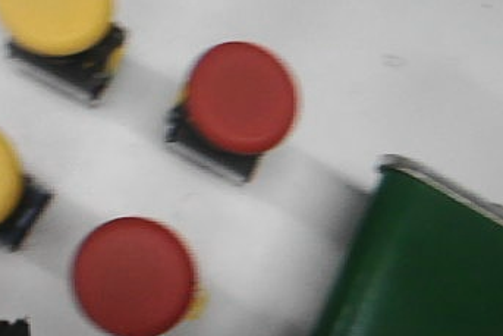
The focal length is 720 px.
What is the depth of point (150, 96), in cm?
30.1
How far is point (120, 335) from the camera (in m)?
0.217
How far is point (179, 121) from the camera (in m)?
0.263
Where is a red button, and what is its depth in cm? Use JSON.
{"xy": [134, 269], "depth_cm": 21.9}
